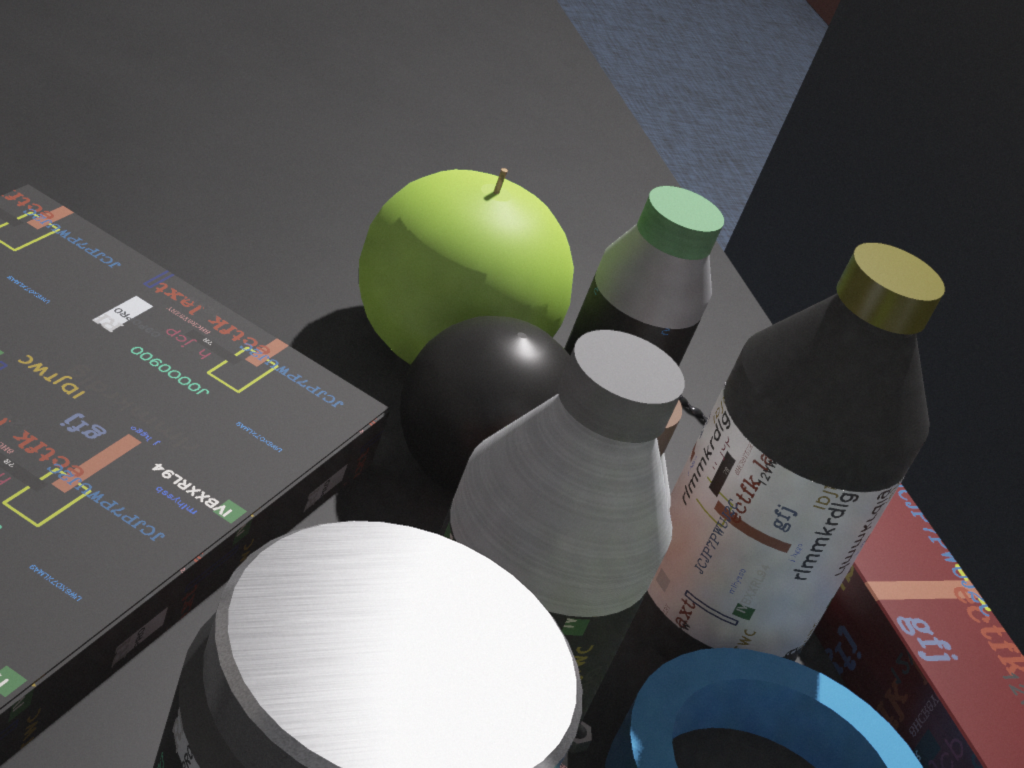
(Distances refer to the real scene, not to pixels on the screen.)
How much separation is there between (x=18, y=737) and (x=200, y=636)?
0.150 metres

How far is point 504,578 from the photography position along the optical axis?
1.145 feet

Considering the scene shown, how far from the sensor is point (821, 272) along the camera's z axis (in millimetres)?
1330

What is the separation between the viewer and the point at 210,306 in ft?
2.005

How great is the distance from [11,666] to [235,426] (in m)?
0.132

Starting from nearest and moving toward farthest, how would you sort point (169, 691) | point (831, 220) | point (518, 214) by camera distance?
1. point (169, 691)
2. point (518, 214)
3. point (831, 220)

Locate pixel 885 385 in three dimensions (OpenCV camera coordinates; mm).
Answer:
(115, 0, 518)

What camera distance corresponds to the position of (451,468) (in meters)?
0.582

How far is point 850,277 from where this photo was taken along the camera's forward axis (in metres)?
0.515

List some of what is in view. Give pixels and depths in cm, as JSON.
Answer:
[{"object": "ball", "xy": [474, 389], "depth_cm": 57.2}]

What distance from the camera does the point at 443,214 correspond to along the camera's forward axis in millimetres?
625

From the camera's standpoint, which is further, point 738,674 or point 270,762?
point 738,674

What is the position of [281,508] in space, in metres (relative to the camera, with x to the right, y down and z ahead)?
(-0.075, 0.041, 0.550)

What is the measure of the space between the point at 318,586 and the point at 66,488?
20.8cm

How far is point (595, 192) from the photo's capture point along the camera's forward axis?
83.6cm

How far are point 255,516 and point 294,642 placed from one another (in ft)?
0.722

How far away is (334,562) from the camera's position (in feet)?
1.105

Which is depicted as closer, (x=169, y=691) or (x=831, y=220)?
(x=169, y=691)
